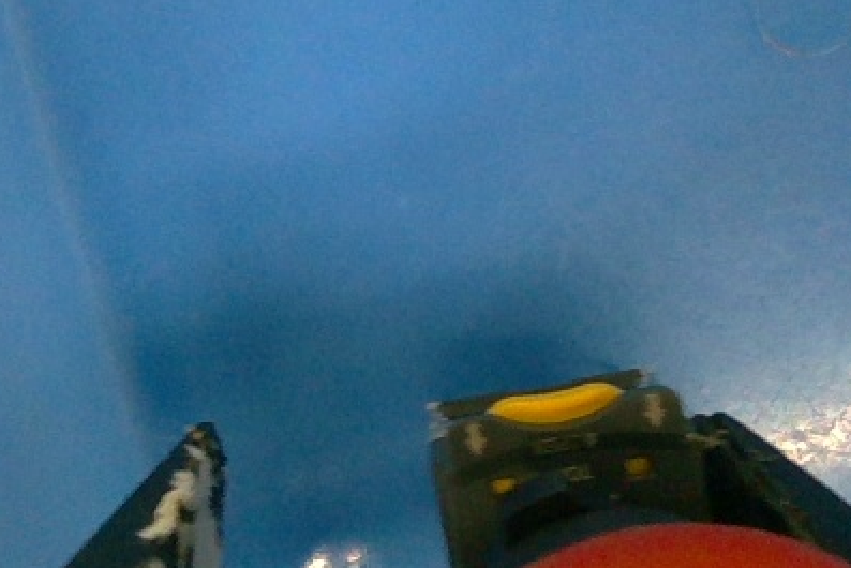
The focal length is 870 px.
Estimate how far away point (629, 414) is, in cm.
9.2
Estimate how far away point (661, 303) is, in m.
0.12
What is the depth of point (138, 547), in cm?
7.4
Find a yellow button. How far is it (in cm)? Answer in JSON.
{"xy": [564, 406], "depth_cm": 9.4}
